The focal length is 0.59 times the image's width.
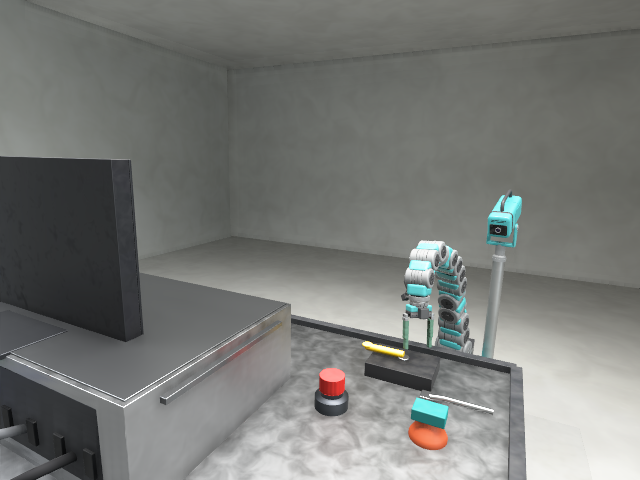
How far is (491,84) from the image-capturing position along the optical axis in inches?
198.19

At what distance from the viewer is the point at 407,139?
5623 millimetres

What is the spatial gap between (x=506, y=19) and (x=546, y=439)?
13.331 ft

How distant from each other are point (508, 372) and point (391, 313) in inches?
95.22

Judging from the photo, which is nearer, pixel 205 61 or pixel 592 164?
pixel 592 164

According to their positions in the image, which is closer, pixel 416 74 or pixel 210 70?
pixel 416 74

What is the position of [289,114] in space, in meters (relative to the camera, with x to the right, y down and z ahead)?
(-0.503, -2.071, 6.396)

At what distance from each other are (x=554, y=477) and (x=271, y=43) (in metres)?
5.31

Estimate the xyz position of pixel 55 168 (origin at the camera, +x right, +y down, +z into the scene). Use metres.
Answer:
(-0.646, -0.175, 0.947)

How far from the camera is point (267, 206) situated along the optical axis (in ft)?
22.62

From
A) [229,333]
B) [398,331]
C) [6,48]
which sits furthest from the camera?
[6,48]

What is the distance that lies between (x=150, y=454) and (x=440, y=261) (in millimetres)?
1040

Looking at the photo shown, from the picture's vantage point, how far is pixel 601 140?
4625mm

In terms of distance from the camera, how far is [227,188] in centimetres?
702.0

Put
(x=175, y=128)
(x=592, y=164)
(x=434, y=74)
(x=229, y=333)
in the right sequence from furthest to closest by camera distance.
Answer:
(x=175, y=128)
(x=434, y=74)
(x=592, y=164)
(x=229, y=333)

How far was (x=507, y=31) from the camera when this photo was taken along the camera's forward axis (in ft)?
14.75

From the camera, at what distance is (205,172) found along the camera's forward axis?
6.47 metres

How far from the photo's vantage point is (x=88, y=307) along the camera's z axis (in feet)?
3.23

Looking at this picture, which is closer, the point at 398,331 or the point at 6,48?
the point at 398,331

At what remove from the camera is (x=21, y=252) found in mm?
1080

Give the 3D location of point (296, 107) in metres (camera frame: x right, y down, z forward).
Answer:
(-0.383, -2.160, 6.319)

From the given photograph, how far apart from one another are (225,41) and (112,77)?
1.50 m

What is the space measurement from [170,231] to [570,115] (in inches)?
222.42
